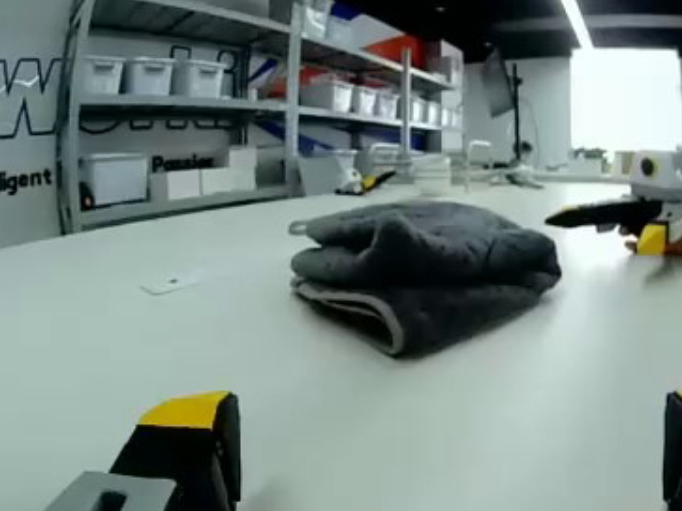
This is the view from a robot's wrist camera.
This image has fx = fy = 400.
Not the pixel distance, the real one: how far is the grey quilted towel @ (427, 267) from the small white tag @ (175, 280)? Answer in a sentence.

The 3D distance between the grey quilted towel @ (427, 267) and the small white tag @ (175, 280) comes to 0.292 metres.

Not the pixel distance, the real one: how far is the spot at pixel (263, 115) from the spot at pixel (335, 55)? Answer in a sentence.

The 3D distance between the spot at pixel (263, 115) and the spot at pixel (335, 55) comes to 0.834 metres.

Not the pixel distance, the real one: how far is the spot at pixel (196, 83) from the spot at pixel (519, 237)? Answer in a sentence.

The 3D distance between the spot at pixel (196, 83) and the spot at pixel (519, 237) comes to 2.311 metres.

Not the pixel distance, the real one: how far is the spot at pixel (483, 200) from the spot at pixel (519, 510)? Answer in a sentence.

The 3D distance between the spot at pixel (483, 200) and the spot at pixel (519, 510) comes to 1.041 metres.

